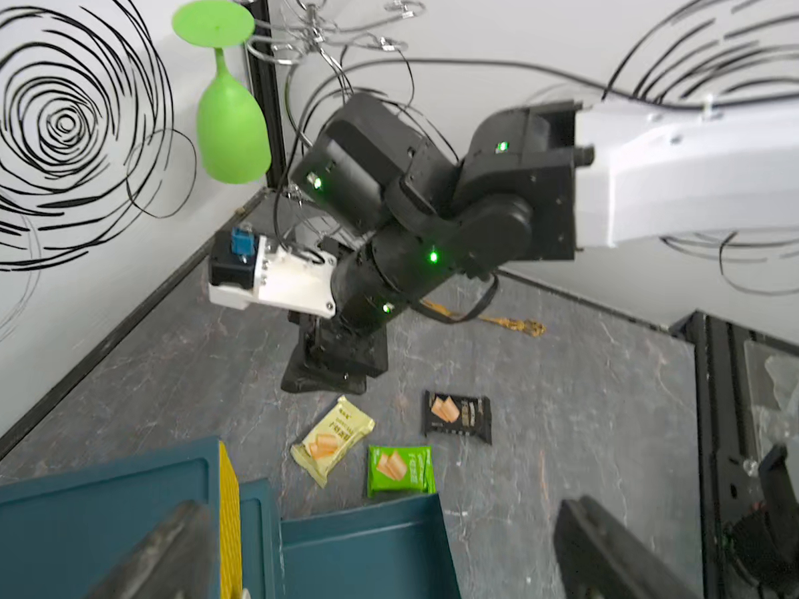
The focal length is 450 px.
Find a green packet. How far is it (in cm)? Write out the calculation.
Position in the image: (398, 465)
Edges: (368, 471), (432, 471)
Size in the image = 432 − 368 = 64 px
Real size ≈ 7.0 cm
Distance from the camera = focal length × real size ÷ size in the image = 450 × 7.0 ÷ 64 = 49.2 cm
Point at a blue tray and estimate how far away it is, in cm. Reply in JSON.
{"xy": [371, 582], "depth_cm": 42.4}
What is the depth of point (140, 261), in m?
0.64
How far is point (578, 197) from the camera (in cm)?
22.3
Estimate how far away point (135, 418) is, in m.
0.52
